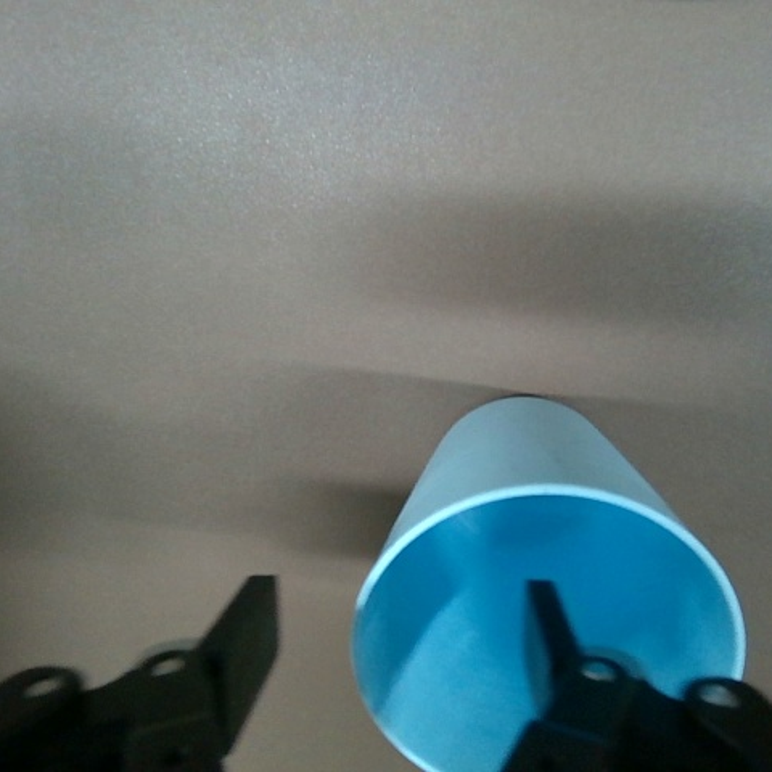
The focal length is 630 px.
the blue cup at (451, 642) lateral offset relative to the gripper = right: 0.014 metres
the blue cup camera depth = 0.168 metres
wrist cam up-down from the gripper's centerline to the blue cup = down: 0.005 metres
